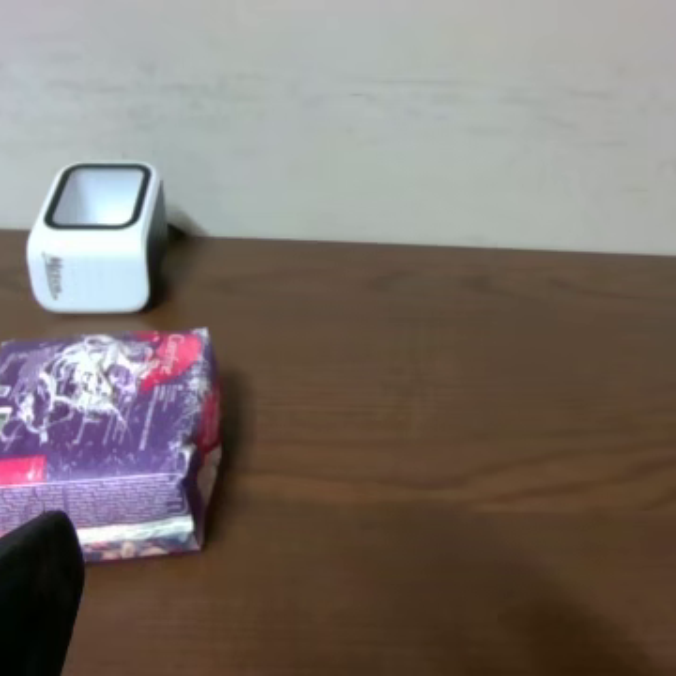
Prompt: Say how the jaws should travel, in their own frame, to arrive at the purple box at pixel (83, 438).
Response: 12.9 cm to the left; 8.2 cm down; 15.3 cm forward

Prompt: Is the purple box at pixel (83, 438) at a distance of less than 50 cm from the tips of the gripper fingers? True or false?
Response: true

